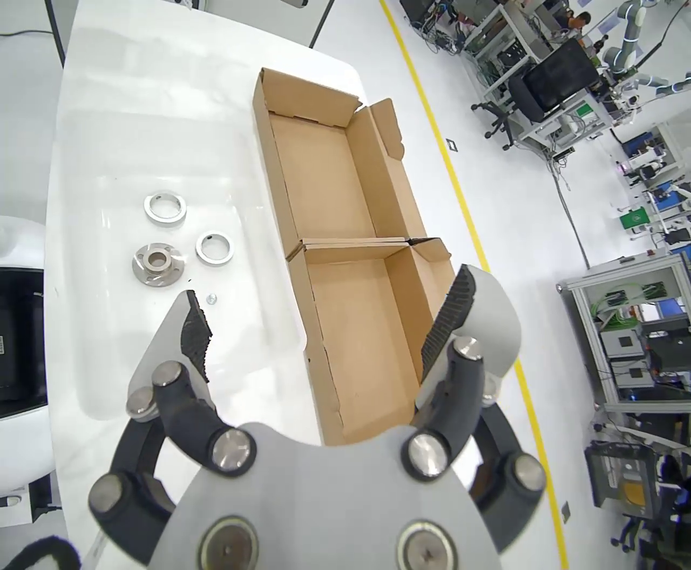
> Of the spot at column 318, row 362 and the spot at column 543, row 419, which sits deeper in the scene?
spot at column 543, row 419
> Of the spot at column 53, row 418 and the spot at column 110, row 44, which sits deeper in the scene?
spot at column 110, row 44
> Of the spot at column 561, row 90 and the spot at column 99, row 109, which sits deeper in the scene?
spot at column 561, row 90
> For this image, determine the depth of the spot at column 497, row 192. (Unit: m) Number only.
2.324
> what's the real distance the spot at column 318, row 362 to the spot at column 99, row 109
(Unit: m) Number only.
0.467
